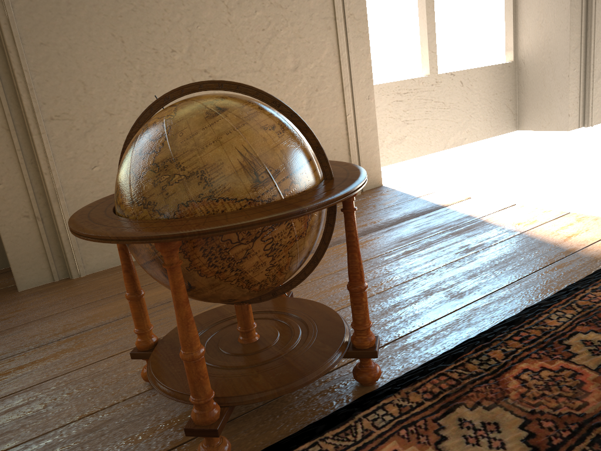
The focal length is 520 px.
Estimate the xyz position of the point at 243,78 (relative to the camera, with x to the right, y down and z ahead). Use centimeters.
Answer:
(-55, -151, 501)

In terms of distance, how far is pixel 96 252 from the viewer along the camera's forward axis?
4.57m

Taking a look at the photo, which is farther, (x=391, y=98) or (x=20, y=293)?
(x=391, y=98)

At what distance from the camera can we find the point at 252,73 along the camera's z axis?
504 centimetres

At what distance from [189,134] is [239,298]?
27.2 inches

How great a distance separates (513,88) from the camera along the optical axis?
341 inches

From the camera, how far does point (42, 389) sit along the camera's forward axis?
279cm

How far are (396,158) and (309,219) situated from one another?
18.9 ft

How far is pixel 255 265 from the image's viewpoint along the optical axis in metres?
1.99

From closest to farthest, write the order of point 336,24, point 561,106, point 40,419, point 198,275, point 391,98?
point 198,275 → point 40,419 → point 336,24 → point 391,98 → point 561,106

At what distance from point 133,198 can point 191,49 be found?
124 inches

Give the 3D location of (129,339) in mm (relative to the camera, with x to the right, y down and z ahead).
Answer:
(-1059, 642, 3221)

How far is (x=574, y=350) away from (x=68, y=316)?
320 cm

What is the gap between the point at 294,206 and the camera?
1.81 m

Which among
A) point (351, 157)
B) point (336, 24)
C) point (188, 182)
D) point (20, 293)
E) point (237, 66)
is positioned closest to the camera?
point (188, 182)

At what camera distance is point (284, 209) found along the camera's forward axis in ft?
5.84

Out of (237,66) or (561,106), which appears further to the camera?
(561,106)

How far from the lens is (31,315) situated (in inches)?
151

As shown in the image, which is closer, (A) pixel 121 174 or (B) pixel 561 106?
(A) pixel 121 174

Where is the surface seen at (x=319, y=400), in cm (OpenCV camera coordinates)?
(9, 75, 236)

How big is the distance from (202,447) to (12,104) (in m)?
3.37

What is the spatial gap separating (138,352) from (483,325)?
1811mm

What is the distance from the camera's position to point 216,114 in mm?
1969
